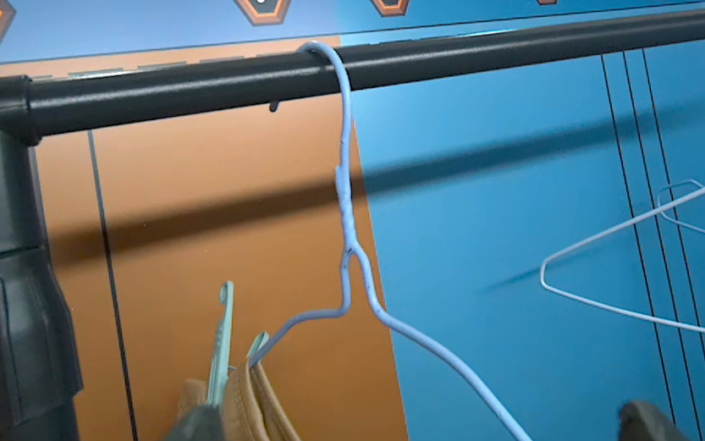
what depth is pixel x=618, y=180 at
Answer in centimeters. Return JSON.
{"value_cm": 62.3}
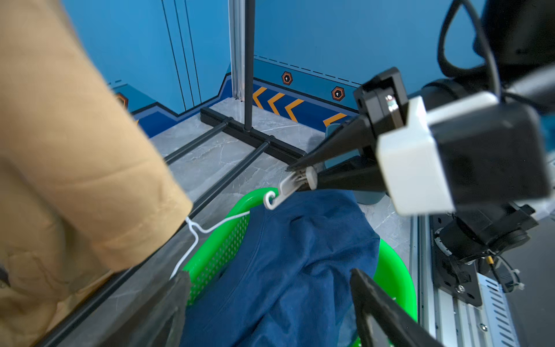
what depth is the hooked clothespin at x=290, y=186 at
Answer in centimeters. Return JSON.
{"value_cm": 17.4}
